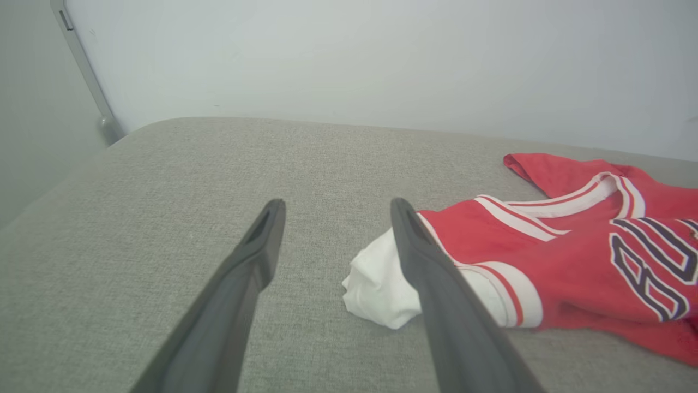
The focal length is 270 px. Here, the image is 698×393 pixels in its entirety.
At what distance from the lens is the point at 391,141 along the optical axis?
37.9cm

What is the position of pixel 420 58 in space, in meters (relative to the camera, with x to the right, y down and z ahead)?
(0.144, -0.259, 0.526)

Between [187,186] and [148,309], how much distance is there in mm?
129

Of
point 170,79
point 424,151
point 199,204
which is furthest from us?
point 170,79

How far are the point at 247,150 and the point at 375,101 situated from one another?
344 mm

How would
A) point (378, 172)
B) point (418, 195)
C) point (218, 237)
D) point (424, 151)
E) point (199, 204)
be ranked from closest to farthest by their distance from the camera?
point (218, 237) < point (199, 204) < point (418, 195) < point (378, 172) < point (424, 151)

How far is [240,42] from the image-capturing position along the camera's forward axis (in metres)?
0.520

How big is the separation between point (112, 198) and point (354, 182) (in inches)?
9.39

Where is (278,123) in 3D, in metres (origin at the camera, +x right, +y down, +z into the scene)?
(-0.108, -0.103, 0.418)

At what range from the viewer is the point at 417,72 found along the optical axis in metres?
0.542

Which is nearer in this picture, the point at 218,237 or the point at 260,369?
the point at 260,369

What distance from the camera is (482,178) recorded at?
305 millimetres

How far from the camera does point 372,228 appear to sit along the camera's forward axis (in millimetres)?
232

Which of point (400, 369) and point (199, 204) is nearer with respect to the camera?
point (400, 369)

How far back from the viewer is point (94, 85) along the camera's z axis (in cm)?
57.1

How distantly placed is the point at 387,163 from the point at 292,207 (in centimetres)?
13.2

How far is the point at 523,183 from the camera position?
0.303 metres

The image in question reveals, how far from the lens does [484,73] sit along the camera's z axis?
538mm

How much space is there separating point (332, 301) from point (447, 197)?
6.29 inches

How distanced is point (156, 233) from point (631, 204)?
1.332 feet

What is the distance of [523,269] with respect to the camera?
15.3 cm

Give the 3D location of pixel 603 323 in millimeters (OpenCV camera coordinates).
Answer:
(171, 91, 169)

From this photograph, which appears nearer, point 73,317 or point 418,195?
point 73,317
